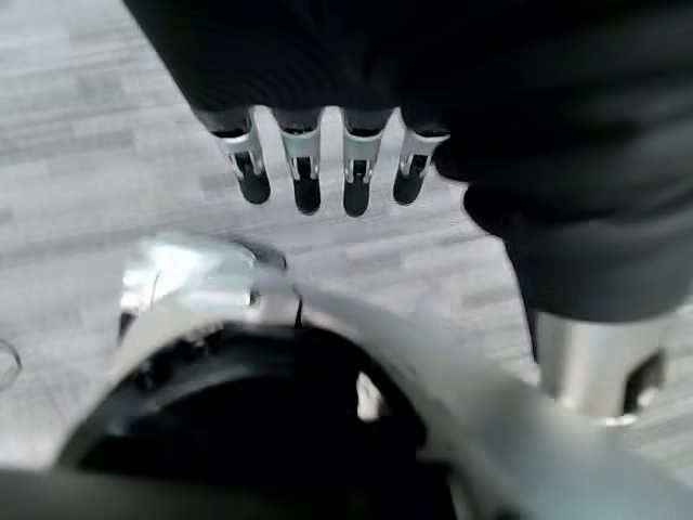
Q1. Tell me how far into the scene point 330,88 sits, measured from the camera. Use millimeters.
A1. That's 69 millimeters.

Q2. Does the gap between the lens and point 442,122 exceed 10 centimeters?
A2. no

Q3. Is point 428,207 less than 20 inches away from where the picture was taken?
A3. no

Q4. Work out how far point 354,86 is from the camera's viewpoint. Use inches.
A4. 2.7 inches, roughly.

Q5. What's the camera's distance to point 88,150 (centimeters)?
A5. 53.8 centimeters or so.

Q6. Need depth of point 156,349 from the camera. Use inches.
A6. It's about 5.8 inches away.

